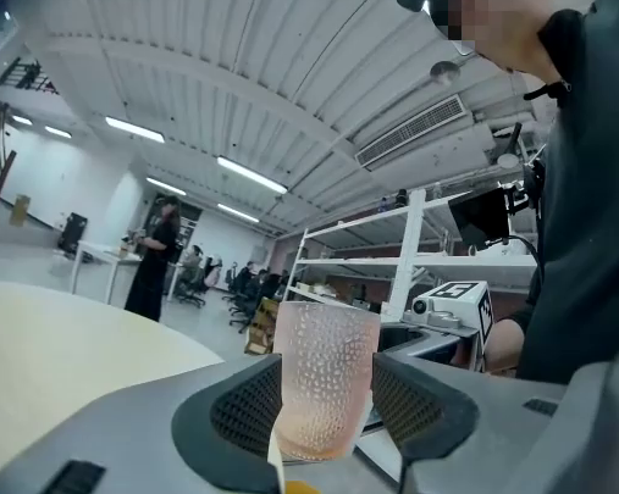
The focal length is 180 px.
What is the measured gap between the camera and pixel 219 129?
258.5cm

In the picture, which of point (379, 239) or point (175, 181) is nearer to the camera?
point (379, 239)

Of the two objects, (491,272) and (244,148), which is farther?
(244,148)

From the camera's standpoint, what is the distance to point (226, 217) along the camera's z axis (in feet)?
18.626

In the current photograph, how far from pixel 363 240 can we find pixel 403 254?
1.185 meters

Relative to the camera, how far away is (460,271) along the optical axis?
93.3 centimetres

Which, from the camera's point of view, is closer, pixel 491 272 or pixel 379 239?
pixel 491 272

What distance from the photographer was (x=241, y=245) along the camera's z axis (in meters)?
5.642

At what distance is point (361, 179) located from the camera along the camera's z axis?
9.244 ft

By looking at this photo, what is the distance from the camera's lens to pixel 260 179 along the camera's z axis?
2969 millimetres

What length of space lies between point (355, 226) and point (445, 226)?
92.2 cm

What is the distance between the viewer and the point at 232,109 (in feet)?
6.952

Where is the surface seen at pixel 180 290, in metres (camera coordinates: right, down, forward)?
(-2.896, 0.923, 3.628)

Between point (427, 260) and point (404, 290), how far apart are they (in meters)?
0.248

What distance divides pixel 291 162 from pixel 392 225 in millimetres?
2105

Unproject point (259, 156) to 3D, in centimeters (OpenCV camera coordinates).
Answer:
(-89.2, -159.1, 307.9)

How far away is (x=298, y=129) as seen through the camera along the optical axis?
2240 millimetres

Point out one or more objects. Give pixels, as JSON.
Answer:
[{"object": "cup", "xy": [324, 373]}]
